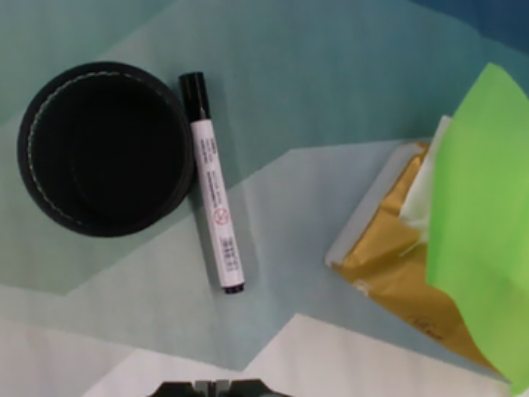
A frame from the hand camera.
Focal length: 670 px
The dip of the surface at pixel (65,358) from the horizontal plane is 0°.
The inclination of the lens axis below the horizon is 86°.
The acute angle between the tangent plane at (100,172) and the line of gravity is 89°.
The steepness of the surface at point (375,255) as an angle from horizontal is 10°.
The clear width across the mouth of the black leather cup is 3 inches.
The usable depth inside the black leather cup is 4 inches.
